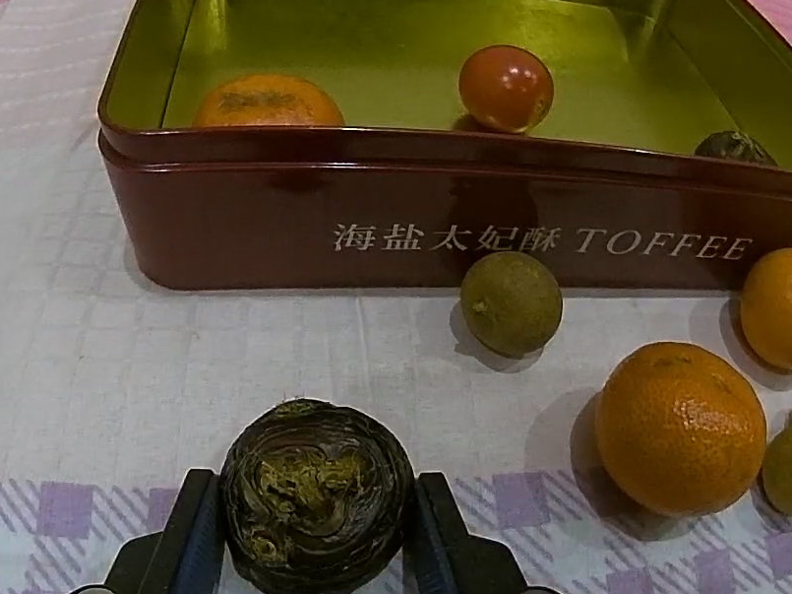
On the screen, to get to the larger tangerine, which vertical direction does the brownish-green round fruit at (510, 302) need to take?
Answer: Down.
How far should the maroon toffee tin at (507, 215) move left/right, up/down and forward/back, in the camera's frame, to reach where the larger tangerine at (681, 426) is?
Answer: 2.8 centimetres right, 4.5 centimetres down and 3.0 centimetres back.
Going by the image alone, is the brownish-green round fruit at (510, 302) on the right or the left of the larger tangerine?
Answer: Left.
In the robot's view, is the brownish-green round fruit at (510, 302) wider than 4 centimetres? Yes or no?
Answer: No.
